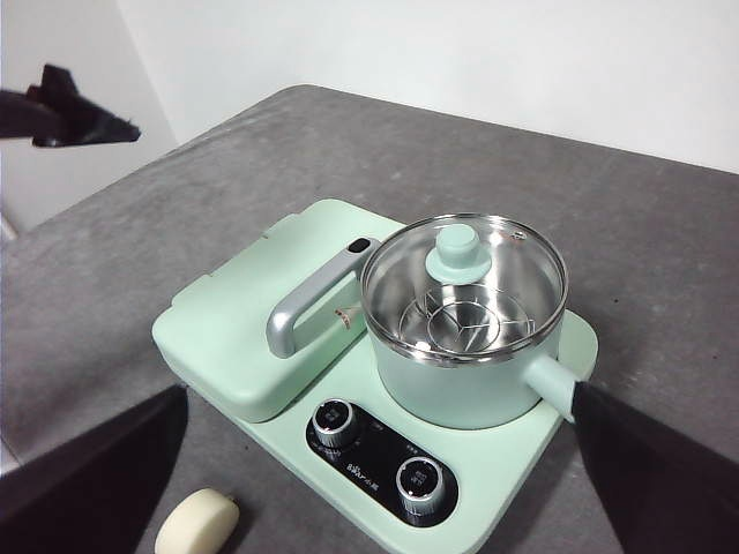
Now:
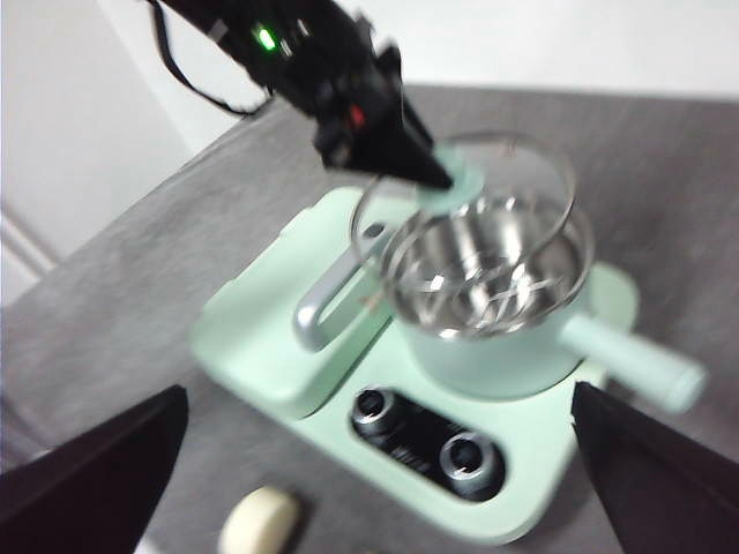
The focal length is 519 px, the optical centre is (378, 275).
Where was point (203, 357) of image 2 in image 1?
[166, 348]
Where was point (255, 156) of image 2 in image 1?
[244, 154]
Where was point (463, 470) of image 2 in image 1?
[412, 494]
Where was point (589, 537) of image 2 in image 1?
out of view
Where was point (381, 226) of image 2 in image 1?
[367, 242]
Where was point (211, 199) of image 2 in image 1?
[194, 190]
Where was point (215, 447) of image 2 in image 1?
hidden
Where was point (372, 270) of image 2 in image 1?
[352, 283]
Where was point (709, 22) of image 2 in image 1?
[697, 95]
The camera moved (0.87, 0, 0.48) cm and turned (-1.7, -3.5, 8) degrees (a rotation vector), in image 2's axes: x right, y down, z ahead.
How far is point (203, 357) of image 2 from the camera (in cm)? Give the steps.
Same point in image 1: (166, 348)
Lens distortion: small
Without the rotation = (166, 348) rotated by (1.7, 3.5, -8) degrees = (214, 357)
Shift in x = 214 - 203 = 11 px
Pixels from centre = 214 - 378 = -164 px
Depth = (focal length × move right - pixels from centre × move ahead) / shift = (519 × 0.87 - (-164) × 0.48) / 11 = (451.53 - (-78.72)) / 11 = 530.25 / 11 = 48.2 cm
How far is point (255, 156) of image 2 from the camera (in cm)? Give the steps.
Same point in image 1: (244, 154)
Lens distortion: small
Without the rotation = (244, 154) rotated by (1.7, 3.5, -8) degrees = (260, 157)
Shift in x = 260 - 255 = 5 px, too small to triangulate
Depth by eye ≈ 91.1 cm
